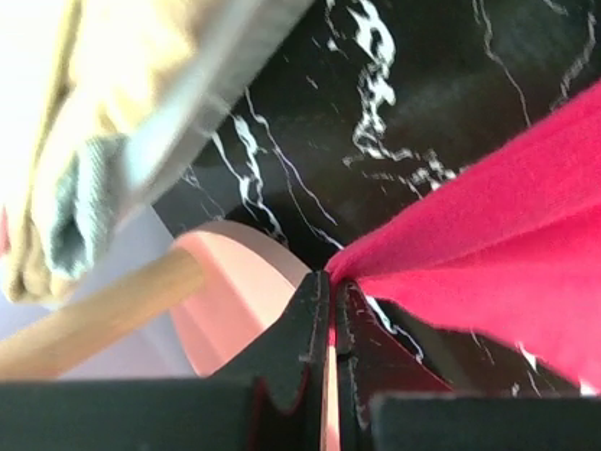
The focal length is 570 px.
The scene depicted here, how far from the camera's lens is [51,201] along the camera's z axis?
17.3cm

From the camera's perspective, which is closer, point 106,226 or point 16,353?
point 106,226

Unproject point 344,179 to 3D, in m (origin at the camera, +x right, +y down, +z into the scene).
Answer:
(0.021, -0.021, 0.266)

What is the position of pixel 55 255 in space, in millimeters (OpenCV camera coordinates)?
(-73, 9, 174)

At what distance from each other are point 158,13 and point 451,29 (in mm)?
123

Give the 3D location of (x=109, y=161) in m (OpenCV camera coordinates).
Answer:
(-0.053, -0.018, 0.160)

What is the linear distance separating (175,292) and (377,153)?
0.508 ft

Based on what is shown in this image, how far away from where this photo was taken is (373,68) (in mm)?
226

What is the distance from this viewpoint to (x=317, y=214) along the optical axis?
29.1cm

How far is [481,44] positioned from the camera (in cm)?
18.9

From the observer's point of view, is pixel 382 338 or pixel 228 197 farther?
pixel 228 197

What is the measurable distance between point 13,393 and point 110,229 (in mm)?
147

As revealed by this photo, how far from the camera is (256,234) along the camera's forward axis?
0.305 metres

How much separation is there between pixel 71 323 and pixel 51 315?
0.040 ft

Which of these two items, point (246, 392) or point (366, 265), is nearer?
point (246, 392)

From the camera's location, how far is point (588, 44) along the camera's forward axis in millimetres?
164

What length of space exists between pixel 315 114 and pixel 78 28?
138 millimetres

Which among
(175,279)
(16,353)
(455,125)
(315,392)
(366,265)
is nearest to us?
(315,392)

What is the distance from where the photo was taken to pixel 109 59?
0.129 meters

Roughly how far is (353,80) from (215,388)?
215mm

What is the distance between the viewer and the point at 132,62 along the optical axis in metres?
0.123

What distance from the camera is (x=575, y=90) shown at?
0.565 ft

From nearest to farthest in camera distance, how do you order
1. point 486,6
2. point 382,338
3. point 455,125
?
point 382,338, point 486,6, point 455,125
